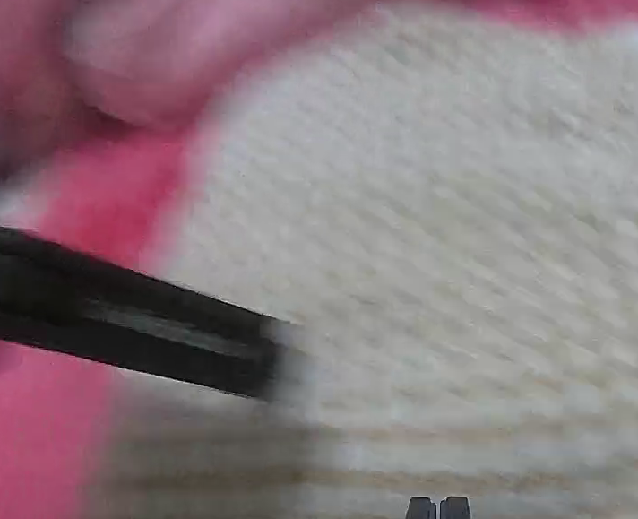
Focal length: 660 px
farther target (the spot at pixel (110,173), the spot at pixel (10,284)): The spot at pixel (110,173)
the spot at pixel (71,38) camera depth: 44 cm
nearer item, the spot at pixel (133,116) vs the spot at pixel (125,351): The spot at pixel (125,351)
